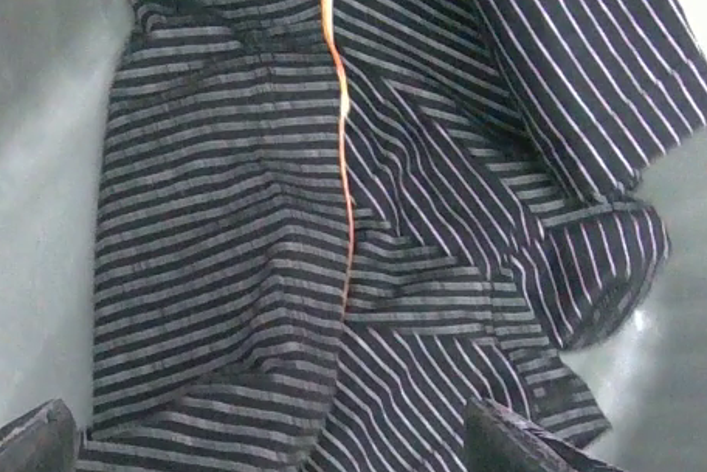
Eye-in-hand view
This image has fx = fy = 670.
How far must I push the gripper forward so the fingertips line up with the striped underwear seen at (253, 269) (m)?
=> 0.062
